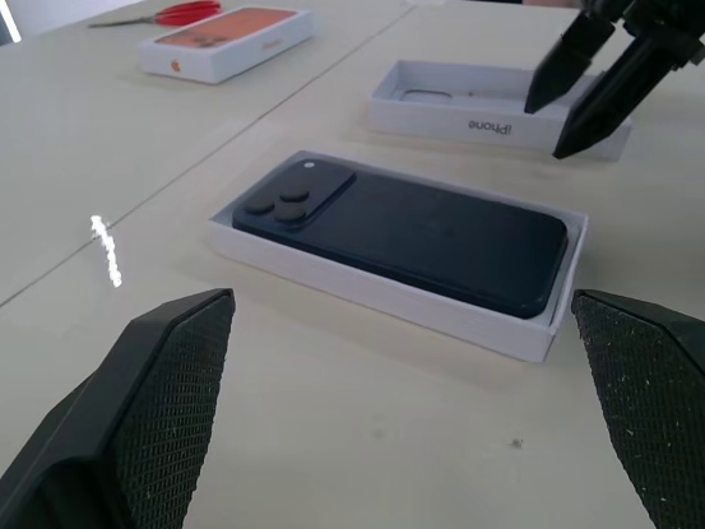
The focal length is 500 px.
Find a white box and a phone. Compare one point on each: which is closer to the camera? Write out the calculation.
White box: at (524, 339), depth: about 20.2 cm
Phone: at (300, 214), depth: about 24.6 cm
Compare the depths: 20.2 < 24.6
Closer to the camera: white box
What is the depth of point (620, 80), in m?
0.259
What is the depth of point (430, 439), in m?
0.184
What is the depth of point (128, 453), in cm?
6.1
